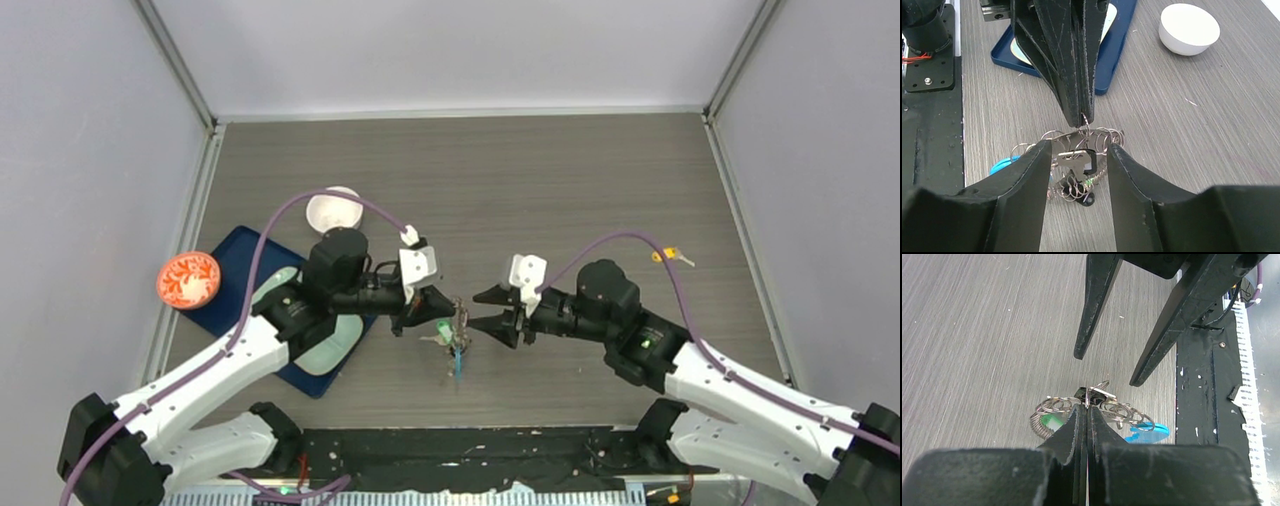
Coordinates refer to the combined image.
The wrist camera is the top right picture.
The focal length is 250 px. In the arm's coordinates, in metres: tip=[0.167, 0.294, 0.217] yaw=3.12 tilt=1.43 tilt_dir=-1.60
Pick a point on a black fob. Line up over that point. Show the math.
Black fob: pixel (1084, 198)
Going straight down, the gripper lands at: (1072, 171)
Error right in the picture: about 0.030 m
Error up in the picture: about 0.019 m (measured in the arm's xy plane; from this camera angle, the point appears below the landing spot)
Picture right, in the arm's axes = (cos(yaw), sin(yaw)) = (cos(3.12), sin(3.12)) = (-1.000, 0.022)
Picture up, in the arm's axes = (-sin(yaw), cos(yaw)) = (-0.022, -1.000)
Move = error right * picture right + error up * picture up = 0.030 * (-1.000, 0.022) + 0.019 * (-0.022, -1.000) = (-0.030, -0.018) m
Goal = tip + move = (0.167, 0.294) + (-0.030, -0.018) = (0.137, 0.276) m
Distance to move = sqrt((-0.030)^2 + (-0.018)^2) = 0.035 m
Lined up already (within 0.02 m)? 0.035 >= 0.02, so no
